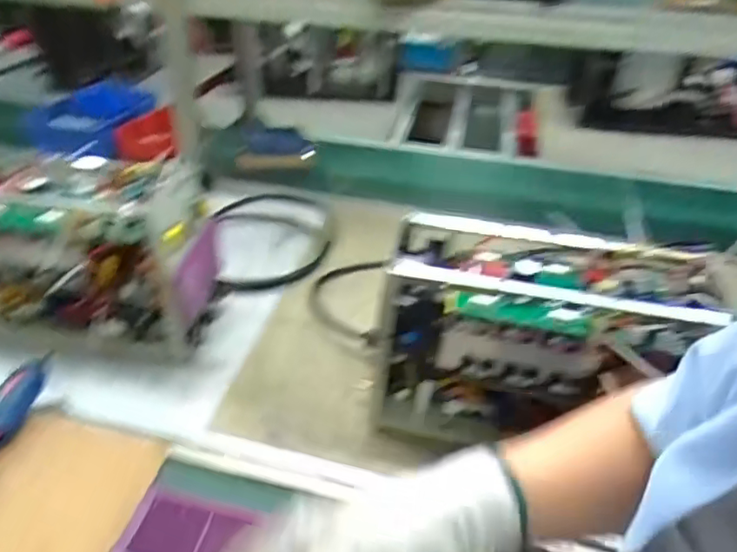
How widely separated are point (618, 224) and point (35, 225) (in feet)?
3.810

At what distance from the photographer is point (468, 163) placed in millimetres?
1360

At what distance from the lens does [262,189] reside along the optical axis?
1.185 metres

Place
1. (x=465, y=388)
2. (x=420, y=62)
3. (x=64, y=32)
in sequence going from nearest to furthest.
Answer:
1. (x=465, y=388)
2. (x=64, y=32)
3. (x=420, y=62)

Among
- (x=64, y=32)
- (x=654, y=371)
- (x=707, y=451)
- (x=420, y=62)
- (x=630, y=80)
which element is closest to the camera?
(x=707, y=451)

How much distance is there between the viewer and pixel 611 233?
130.5 centimetres

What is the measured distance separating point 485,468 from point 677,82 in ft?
6.135

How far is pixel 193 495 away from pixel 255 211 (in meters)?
0.668

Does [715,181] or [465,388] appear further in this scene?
[715,181]

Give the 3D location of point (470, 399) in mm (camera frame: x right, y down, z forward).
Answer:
(118, 145, 669)

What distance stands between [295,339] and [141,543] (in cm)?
34.2

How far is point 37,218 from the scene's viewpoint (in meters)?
0.665

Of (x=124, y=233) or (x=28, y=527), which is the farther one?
(x=124, y=233)

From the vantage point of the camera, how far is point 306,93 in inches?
68.06

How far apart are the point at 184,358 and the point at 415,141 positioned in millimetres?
908

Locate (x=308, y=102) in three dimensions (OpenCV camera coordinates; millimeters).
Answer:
(-180, -523, 1690)

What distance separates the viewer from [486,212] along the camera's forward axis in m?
1.317

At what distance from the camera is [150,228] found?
669 mm

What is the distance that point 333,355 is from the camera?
784 millimetres

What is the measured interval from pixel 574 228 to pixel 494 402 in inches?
29.54

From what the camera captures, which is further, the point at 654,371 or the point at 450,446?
the point at 450,446

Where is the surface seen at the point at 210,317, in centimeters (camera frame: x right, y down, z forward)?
(-22.8, 6.0, 80.1)

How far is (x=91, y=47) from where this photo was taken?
4.607 ft
